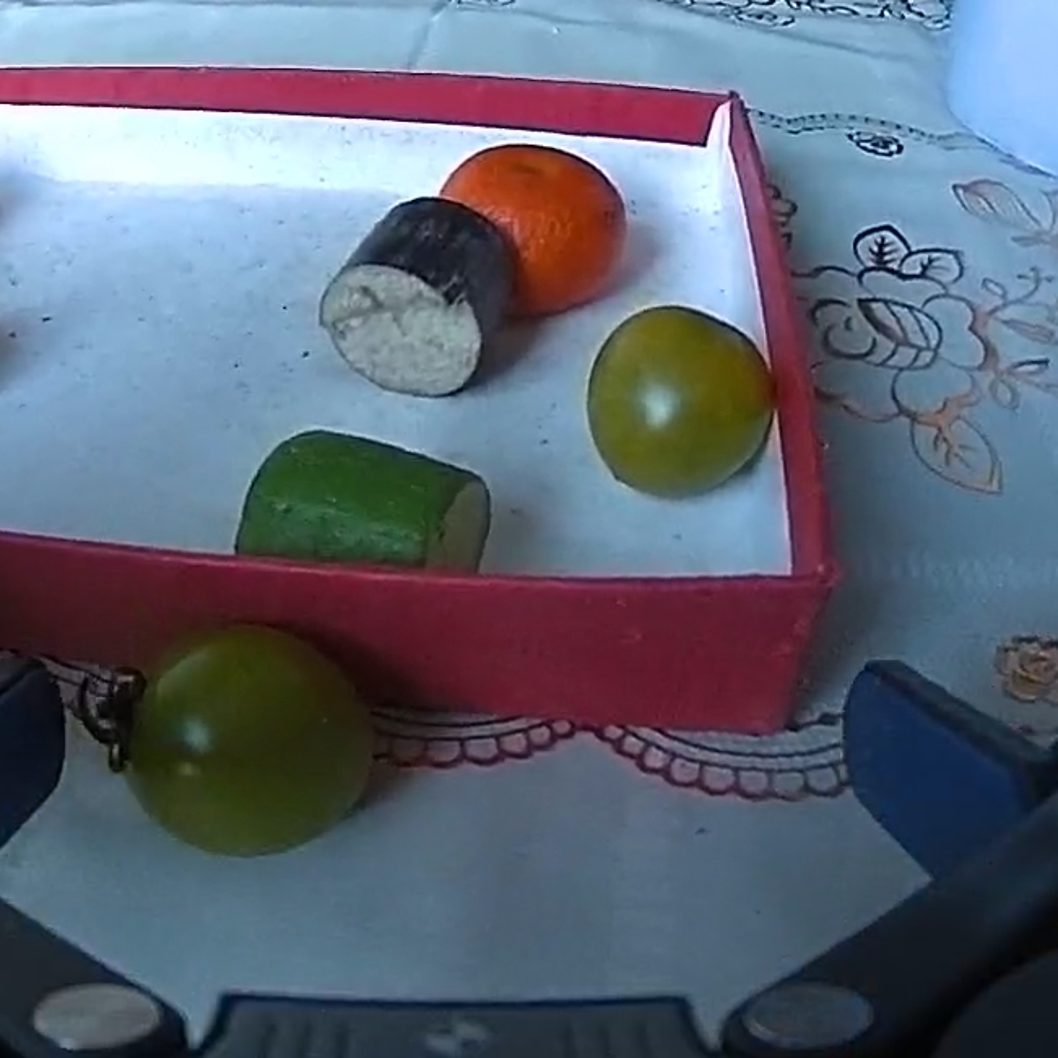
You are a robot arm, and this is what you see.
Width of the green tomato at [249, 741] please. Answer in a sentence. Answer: That'd be about 3.2 cm.
